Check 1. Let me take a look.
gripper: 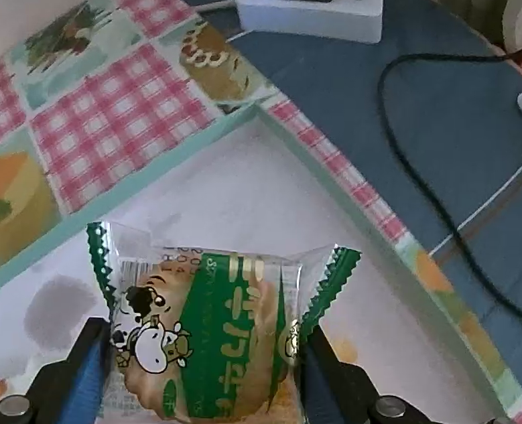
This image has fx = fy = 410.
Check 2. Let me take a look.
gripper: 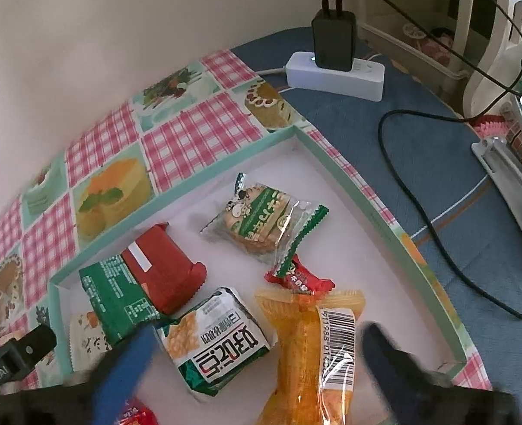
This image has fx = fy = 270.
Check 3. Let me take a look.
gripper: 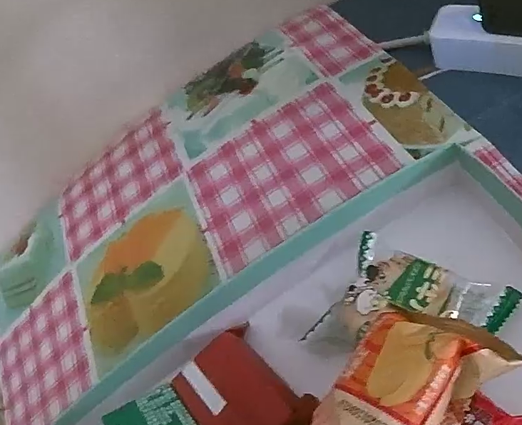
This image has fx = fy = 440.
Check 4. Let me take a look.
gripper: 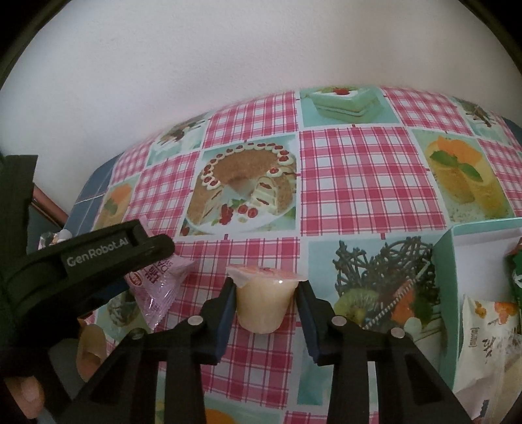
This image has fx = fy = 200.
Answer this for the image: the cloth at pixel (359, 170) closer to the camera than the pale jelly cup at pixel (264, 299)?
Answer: No.
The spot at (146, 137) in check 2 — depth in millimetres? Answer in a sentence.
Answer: The camera is separated from the spot at (146, 137) in check 2 by 296 millimetres.
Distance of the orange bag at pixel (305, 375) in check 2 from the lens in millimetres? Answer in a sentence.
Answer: The camera is separated from the orange bag at pixel (305, 375) in check 2 by 109 millimetres.
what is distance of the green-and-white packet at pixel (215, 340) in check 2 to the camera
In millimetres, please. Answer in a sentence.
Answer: The camera depth at the green-and-white packet at pixel (215, 340) in check 2 is 146 millimetres.
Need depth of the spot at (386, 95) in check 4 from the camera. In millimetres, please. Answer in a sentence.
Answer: The camera is separated from the spot at (386, 95) in check 4 by 178 millimetres.
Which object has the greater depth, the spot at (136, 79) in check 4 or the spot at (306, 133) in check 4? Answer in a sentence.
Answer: Of the spot at (136, 79) in check 4 and the spot at (306, 133) in check 4, the more remote from the camera is the spot at (136, 79) in check 4.
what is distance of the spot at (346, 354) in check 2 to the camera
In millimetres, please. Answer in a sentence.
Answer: The camera depth at the spot at (346, 354) in check 2 is 117 millimetres.
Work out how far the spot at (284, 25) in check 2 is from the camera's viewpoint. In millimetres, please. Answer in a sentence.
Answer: Measured from the camera, the spot at (284, 25) in check 2 is 375 millimetres away.
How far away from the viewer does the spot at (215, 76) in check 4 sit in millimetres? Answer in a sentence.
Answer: Looking through the camera, the spot at (215, 76) in check 4 is about 245 millimetres away.
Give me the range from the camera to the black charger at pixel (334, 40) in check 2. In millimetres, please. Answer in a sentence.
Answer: As far as I can tell, the black charger at pixel (334, 40) in check 2 is 222 millimetres from the camera.
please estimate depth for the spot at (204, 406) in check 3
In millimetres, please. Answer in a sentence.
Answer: The estimated depth of the spot at (204, 406) in check 3 from the camera is 183 millimetres.
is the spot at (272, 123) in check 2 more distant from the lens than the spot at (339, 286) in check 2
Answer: Yes.
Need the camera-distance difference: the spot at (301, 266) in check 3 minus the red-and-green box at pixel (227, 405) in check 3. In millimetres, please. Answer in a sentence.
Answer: Behind the red-and-green box at pixel (227, 405) in check 3, at a greater camera distance, sits the spot at (301, 266) in check 3, by 39 millimetres.
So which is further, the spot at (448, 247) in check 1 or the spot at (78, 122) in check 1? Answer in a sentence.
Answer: Between the spot at (78, 122) in check 1 and the spot at (448, 247) in check 1, the one that lies farther from the camera is the spot at (78, 122) in check 1.
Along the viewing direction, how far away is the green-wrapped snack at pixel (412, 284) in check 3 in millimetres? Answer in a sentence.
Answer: The green-wrapped snack at pixel (412, 284) in check 3 lies at roughly 173 millimetres from the camera.
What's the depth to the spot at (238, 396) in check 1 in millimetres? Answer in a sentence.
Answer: As far as I can tell, the spot at (238, 396) in check 1 is 95 millimetres from the camera.
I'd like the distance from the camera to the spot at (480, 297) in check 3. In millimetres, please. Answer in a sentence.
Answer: The estimated depth of the spot at (480, 297) in check 3 from the camera is 165 millimetres.
